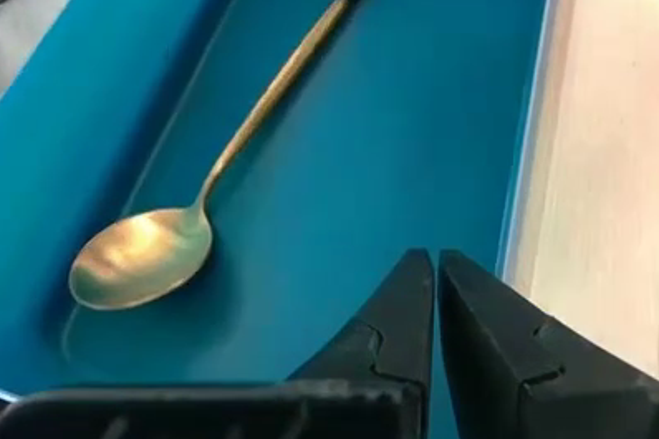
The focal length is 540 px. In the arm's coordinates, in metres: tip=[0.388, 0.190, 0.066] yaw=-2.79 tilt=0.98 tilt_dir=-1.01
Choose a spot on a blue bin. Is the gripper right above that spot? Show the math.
Blue bin: pixel (375, 173)
Spot straight below the gripper: (487, 361)
Offset right in the picture ≈ -0.035 m
Offset up in the picture ≈ 0.075 m
Picture right, in the arm's axes = (cos(yaw), sin(yaw)) = (cos(-2.79), sin(-2.79)) = (-0.939, -0.344)
Picture up, in the arm's axes = (-sin(yaw), cos(yaw)) = (0.344, -0.939)
Move = offset right × picture right + offset up × picture up = -0.035 × (-0.939, -0.344) + 0.075 × (0.344, -0.939) = (0.059, -0.058) m
Goal = tip + move = (0.388, 0.190) + (0.059, -0.058) = (0.447, 0.132) m
Distance to move = √(0.059² + (-0.058)²) = 0.083 m
Lined up (within 0.02 m)? 0.083 ≥ 0.02, so no
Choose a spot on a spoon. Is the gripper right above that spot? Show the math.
Spoon: pixel (143, 255)
Spot straight below the gripper: (487, 361)
Offset right in the picture ≈ -0.124 m
Offset up in the picture ≈ 0.045 m
Picture right, in the arm's axes = (cos(yaw), sin(yaw)) = (cos(-2.79), sin(-2.79)) = (-0.939, -0.344)
Picture up, in the arm's axes = (-sin(yaw), cos(yaw)) = (0.344, -0.939)
Move = offset right × picture right + offset up × picture up = -0.124 × (-0.939, -0.344) + 0.045 × (0.344, -0.939) = (0.132, 0.000) m
Goal = tip + move = (0.388, 0.190) + (0.132, 0.000) = (0.520, 0.190) m
Distance to move = √(0.132² + 0.000²) = 0.132 m
Lined up (within 0.02 m)? 0.132 ≥ 0.02, so no
